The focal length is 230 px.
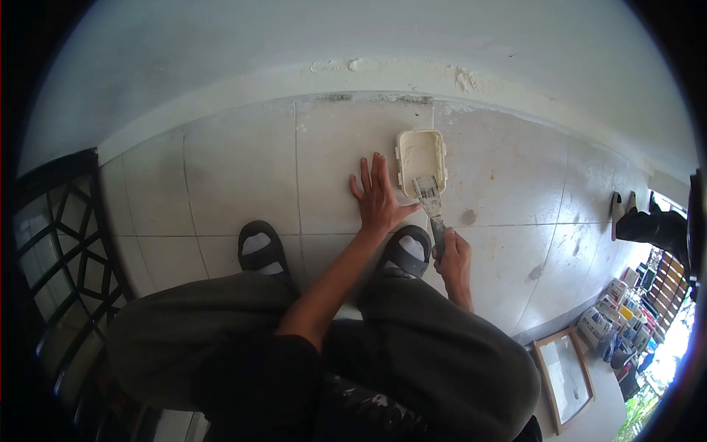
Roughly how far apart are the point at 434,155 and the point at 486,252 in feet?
1.228

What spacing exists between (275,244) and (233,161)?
0.219m

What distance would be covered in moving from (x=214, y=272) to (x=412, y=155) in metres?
0.596

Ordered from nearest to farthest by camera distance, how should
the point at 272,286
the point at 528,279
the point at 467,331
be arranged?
the point at 467,331 → the point at 272,286 → the point at 528,279

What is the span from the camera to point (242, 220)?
494 millimetres

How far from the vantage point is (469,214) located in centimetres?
57.0

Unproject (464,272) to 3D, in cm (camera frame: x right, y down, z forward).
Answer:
(17.9, 7.8, 35.0)

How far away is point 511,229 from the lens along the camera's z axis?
606 millimetres

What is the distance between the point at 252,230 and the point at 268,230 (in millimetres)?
38

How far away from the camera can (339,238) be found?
528mm

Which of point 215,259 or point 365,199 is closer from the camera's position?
point 365,199

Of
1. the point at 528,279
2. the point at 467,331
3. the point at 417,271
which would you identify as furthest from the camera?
the point at 528,279

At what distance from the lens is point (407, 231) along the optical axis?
51.0 centimetres

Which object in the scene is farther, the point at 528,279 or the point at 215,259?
the point at 528,279

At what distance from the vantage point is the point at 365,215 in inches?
18.53

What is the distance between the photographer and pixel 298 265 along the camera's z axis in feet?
1.768

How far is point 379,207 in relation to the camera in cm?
45.5

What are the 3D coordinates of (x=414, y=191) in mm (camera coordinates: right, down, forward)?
(114, -73, 461)

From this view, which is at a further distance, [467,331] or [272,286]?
[272,286]

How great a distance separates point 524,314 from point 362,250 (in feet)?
2.999

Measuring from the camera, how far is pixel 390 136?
1.482ft

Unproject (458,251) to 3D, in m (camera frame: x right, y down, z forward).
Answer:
(0.172, 0.043, 0.364)

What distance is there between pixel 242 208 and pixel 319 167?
0.210 m
